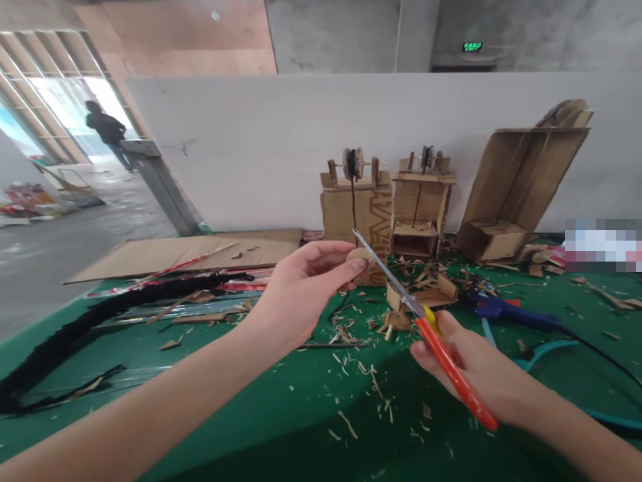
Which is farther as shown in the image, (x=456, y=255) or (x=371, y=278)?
(x=456, y=255)

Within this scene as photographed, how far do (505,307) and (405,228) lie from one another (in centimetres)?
24.4

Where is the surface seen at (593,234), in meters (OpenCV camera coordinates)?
(0.578, -0.021, 0.416)

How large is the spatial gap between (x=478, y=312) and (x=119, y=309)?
1.733 ft

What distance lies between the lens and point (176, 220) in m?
0.638

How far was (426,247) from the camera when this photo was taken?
1.553ft

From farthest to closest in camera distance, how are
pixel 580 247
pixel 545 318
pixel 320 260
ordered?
pixel 580 247 > pixel 545 318 > pixel 320 260

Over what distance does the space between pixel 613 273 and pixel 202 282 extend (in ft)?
2.519

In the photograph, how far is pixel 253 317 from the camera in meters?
0.184

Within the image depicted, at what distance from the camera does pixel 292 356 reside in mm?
293

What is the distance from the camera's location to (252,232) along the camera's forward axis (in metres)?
0.637

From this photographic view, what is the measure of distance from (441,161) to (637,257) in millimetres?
474

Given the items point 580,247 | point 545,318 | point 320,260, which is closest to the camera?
point 320,260

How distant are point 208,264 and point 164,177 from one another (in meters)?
0.283

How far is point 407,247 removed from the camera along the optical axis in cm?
48.0

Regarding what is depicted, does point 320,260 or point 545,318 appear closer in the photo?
point 320,260

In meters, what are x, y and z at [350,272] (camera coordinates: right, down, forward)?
(0.028, 0.037, 0.209)

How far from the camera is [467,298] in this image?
0.336 metres

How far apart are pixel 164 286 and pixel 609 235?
845 mm

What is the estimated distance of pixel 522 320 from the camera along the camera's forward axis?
0.279 m

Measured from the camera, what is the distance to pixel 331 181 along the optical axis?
292mm

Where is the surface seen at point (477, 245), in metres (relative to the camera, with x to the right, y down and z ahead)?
(0.326, 0.010, 0.443)
